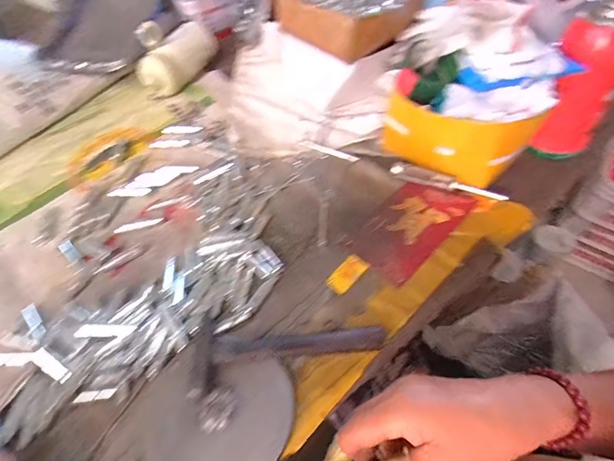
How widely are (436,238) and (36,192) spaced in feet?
1.740

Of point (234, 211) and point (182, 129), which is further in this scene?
point (182, 129)

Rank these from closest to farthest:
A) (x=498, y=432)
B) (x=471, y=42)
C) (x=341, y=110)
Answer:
(x=498, y=432)
(x=471, y=42)
(x=341, y=110)

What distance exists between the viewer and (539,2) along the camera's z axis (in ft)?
1.773

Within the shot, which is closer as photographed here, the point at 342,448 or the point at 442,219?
the point at 342,448

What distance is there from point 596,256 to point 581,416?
3.162 ft

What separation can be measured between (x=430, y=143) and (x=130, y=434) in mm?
436

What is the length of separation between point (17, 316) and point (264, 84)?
472 mm

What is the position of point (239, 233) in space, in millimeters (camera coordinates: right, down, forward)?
(-80, 3, 426)

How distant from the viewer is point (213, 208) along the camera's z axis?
454 mm

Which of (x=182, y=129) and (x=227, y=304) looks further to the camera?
(x=182, y=129)

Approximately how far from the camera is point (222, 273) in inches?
15.60

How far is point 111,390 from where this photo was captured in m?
0.329

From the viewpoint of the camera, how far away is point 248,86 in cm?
61.2

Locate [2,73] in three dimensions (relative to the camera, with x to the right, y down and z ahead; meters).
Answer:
(-0.461, -0.239, 0.546)

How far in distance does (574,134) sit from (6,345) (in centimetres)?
68.2

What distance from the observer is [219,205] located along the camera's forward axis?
45.7 cm

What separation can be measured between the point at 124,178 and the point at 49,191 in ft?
0.342

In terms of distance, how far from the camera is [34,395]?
0.325m

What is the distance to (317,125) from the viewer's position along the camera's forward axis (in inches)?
21.64

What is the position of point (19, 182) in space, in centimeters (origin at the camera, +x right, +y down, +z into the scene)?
(-40.0, -6.6, 50.2)

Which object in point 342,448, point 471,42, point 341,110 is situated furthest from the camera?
point 341,110

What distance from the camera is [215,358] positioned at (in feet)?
1.065
